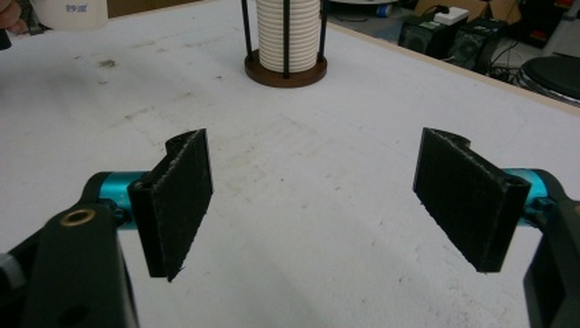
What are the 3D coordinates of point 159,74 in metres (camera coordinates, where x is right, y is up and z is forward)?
(-0.162, 0.113, 0.370)

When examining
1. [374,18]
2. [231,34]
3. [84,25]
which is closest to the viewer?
[84,25]

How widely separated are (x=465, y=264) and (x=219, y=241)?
0.160 m

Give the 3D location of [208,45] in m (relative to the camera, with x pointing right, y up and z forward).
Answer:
(-0.120, 0.178, 0.442)

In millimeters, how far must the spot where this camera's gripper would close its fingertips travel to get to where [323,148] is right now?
161

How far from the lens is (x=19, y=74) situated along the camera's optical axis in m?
0.362

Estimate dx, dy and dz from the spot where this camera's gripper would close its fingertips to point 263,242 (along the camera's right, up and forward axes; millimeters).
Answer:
(-26, -44, 85)

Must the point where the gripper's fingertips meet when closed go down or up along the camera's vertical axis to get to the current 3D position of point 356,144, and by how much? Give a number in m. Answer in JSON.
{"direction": "up", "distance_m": 0.027}

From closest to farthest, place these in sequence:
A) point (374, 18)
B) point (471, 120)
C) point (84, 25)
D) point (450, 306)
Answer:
1. point (450, 306)
2. point (84, 25)
3. point (471, 120)
4. point (374, 18)

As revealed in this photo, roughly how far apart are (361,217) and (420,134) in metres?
0.126

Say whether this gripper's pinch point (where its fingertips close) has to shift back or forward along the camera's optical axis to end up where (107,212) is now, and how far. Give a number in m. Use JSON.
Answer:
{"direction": "back", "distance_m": 0.042}

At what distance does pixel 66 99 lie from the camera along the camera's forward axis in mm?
324

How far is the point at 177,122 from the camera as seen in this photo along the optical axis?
0.969ft

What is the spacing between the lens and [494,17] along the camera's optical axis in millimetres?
1977

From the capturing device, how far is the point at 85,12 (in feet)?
0.824

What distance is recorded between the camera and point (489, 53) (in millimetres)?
1534

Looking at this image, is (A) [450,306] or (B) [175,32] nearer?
(A) [450,306]

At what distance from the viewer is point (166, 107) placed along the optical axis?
1.037ft

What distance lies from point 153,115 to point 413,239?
26.6 cm

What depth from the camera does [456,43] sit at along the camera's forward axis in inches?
59.97

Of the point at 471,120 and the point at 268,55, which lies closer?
the point at 471,120

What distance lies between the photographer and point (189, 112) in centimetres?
30.8

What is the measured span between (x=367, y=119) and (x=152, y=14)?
46.7 cm

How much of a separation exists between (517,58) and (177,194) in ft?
7.931

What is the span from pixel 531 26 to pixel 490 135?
2.547m

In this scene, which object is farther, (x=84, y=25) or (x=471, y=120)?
(x=471, y=120)

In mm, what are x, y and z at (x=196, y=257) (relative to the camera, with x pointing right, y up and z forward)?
(-59, -59, 188)
